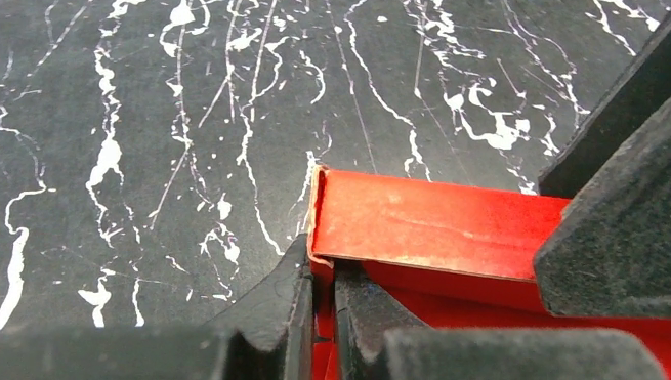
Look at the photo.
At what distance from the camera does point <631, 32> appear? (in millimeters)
244
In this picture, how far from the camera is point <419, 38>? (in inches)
9.8
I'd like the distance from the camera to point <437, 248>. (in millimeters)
95
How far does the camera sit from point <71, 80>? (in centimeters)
24.5
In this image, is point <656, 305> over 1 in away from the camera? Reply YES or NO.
YES
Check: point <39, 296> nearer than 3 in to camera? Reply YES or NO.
NO
